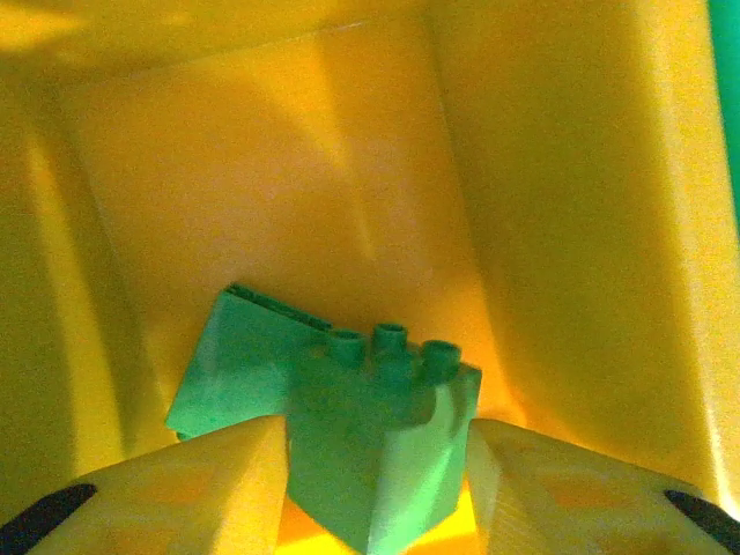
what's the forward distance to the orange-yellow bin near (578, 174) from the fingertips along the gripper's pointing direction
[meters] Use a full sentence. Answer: The fingertips would draw level with the orange-yellow bin near (578, 174) after a forward move of 0.008 meters.
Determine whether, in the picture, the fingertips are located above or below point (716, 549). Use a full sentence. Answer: In the picture, the fingertips are above point (716, 549).
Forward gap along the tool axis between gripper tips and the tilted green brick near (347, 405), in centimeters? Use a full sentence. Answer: Along the gripper's pointing direction, the tilted green brick near (347, 405) lies ahead of the fingertips by 0.6 centimeters.
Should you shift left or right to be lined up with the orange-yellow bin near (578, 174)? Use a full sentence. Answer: The lateral correction needed for the orange-yellow bin near (578, 174) is to the right.
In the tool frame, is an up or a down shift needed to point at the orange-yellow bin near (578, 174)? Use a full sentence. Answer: To aim directly at the orange-yellow bin near (578, 174), the end effector must shift, in its own frame, up.
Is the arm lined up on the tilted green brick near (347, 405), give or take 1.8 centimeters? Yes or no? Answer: Yes.
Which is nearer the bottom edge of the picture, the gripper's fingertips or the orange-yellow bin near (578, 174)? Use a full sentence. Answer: The gripper's fingertips are nearer the bottom of the picture than the orange-yellow bin near (578, 174).
